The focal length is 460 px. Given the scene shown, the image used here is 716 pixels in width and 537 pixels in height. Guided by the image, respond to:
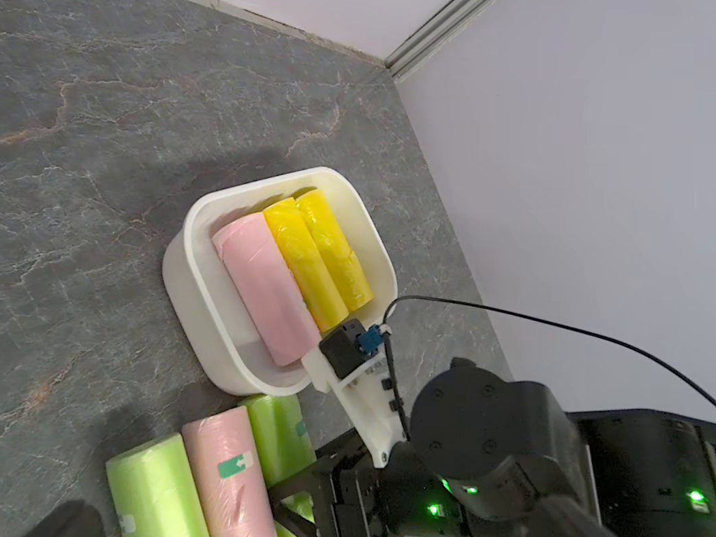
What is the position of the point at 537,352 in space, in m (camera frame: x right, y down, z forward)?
(0.297, 0.133, 0.819)

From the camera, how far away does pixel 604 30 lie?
2.396 ft

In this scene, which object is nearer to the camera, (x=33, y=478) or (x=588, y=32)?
(x=33, y=478)

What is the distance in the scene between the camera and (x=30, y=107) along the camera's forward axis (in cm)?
33.1

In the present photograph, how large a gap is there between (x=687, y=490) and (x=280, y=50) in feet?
1.954

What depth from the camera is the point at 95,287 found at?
326 mm

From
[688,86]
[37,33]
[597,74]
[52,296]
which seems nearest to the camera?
[52,296]

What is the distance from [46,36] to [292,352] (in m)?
0.331

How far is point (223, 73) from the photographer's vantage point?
0.514 meters

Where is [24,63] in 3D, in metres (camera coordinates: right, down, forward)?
(-0.268, -0.154, 0.339)

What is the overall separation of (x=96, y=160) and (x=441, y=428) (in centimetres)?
32.9

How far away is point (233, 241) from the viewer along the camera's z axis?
0.399 metres

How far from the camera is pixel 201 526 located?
0.962ft

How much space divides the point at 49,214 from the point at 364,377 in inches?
10.05

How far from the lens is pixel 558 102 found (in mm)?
768

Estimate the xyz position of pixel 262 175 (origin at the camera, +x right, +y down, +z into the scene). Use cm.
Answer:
(-10.9, -9.8, 50.6)

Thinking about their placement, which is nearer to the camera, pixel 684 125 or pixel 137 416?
pixel 137 416

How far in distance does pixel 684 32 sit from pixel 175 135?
0.699m

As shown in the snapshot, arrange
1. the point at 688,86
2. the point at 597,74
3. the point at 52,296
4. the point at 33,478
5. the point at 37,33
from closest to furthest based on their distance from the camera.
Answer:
the point at 33,478 → the point at 52,296 → the point at 37,33 → the point at 688,86 → the point at 597,74

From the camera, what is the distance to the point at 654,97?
0.708 meters

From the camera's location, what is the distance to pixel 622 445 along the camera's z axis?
0.248m

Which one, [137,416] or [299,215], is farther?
[299,215]

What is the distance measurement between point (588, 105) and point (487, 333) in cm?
36.5
